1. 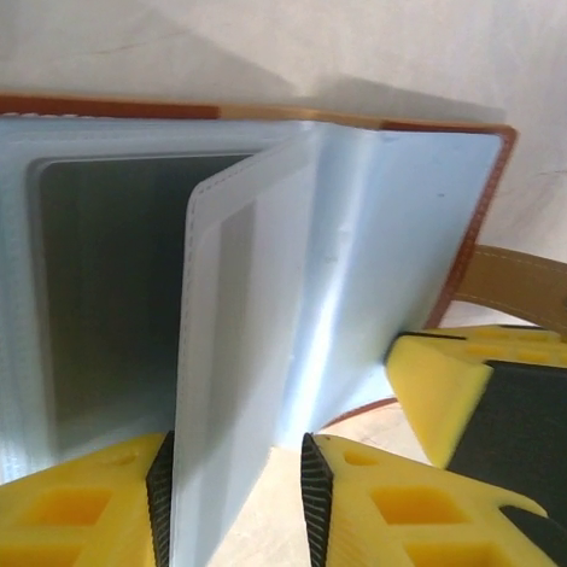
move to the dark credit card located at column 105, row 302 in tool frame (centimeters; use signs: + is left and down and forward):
2.8, -2.5, 1.8
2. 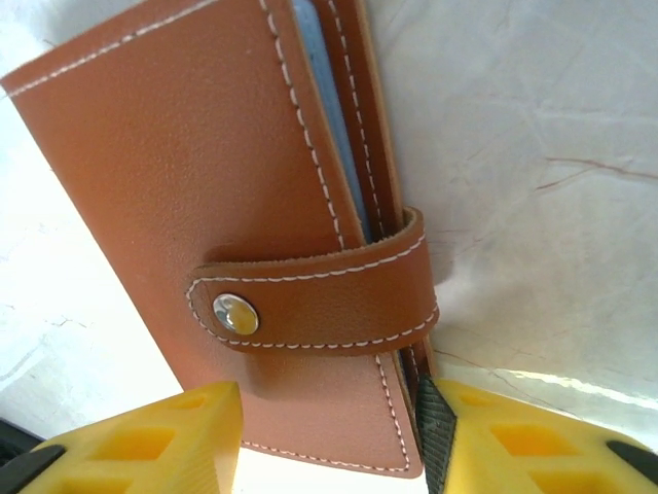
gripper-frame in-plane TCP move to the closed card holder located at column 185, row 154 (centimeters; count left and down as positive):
2.6, -5.6
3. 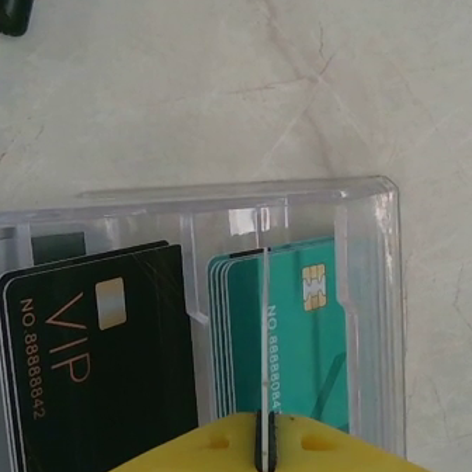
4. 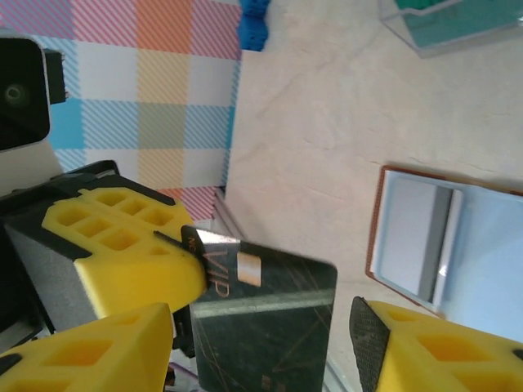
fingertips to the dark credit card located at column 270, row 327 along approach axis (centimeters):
1.0
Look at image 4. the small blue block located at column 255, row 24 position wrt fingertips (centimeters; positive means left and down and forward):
0.7, -9.1, 43.6
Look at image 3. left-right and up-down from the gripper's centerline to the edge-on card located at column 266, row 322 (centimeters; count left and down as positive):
0.0, -0.2
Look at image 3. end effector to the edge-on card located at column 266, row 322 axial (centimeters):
3.4
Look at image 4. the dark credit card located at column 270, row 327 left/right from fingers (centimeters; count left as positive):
-0.3
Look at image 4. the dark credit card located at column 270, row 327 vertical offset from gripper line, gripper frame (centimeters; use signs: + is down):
1.5
